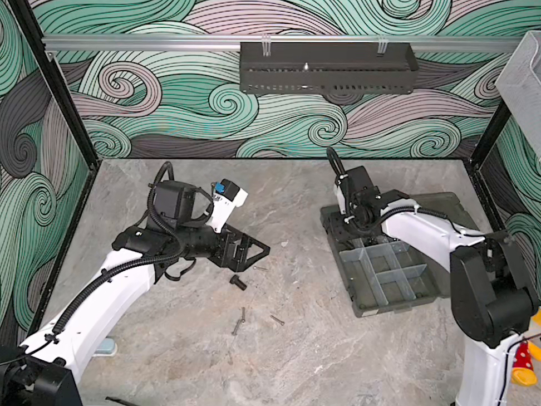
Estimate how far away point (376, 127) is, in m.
1.20
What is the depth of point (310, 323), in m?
0.91
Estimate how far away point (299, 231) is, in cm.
107.3
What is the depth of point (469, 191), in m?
1.16
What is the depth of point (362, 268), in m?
1.00
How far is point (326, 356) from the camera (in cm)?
86.6
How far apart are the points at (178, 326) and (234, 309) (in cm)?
12.8
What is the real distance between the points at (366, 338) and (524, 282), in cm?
42.7
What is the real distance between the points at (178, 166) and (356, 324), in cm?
68.1
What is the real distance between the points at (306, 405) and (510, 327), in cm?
42.8
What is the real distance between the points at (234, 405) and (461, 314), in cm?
48.6
